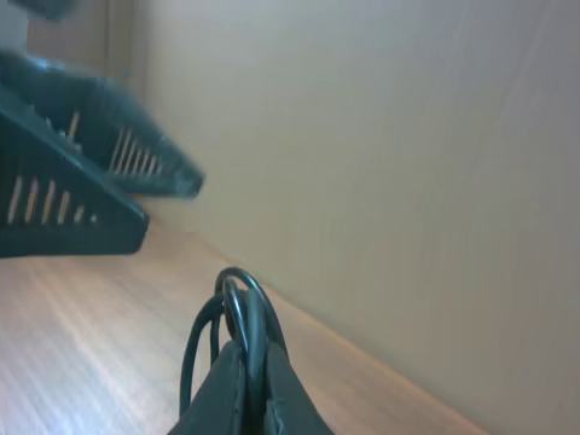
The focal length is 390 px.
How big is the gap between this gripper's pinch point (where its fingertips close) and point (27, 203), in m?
0.084

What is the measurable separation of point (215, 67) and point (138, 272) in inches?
18.39

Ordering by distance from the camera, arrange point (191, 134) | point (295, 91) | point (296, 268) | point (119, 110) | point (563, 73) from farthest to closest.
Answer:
point (191, 134), point (296, 268), point (295, 91), point (563, 73), point (119, 110)

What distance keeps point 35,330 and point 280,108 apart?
0.564 metres

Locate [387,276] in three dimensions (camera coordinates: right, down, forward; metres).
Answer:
(0.160, 0.098, 0.673)

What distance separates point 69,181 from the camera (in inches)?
4.46

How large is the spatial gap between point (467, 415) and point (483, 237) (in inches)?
10.92

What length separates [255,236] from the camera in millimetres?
848

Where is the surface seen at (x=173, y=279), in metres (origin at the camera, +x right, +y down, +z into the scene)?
(-0.242, 0.128, 0.792)

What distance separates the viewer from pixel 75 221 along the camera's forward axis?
0.117 m

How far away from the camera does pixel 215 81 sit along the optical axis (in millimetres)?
839

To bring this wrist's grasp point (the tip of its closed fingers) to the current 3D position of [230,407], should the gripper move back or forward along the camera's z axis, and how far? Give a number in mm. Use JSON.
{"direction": "back", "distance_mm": 33}

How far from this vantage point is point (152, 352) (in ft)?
1.927

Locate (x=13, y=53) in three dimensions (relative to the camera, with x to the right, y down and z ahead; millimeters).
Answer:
(-119, -70, 157)

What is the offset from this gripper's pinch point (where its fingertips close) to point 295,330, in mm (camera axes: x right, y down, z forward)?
(17, 171, 623)

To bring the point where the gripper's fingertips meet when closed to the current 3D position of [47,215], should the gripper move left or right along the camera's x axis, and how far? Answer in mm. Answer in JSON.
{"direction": "left", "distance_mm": 66}

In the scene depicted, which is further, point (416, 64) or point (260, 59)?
point (260, 59)

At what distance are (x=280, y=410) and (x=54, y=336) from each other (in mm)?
637

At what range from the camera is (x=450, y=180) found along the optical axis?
1.919ft

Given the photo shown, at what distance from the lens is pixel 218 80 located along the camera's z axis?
2.744 ft

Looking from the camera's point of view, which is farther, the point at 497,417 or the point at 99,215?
the point at 497,417

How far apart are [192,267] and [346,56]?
1.717 ft

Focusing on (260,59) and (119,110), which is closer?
(119,110)

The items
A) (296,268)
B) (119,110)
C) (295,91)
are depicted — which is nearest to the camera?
(119,110)

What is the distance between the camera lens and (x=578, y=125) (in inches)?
19.12

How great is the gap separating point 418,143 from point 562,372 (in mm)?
358

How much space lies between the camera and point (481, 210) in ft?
1.857
